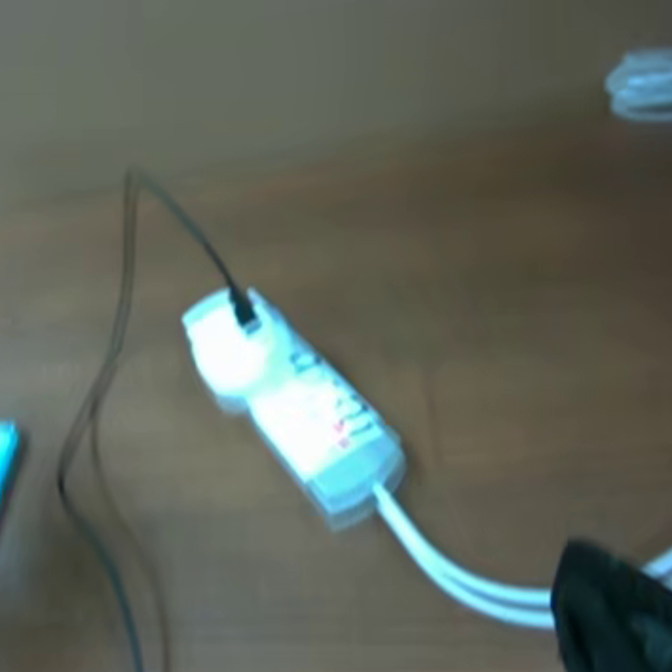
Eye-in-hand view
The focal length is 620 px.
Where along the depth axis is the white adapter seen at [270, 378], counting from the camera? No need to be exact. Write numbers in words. forty-three centimetres
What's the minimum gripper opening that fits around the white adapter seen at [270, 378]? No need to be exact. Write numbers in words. seven centimetres
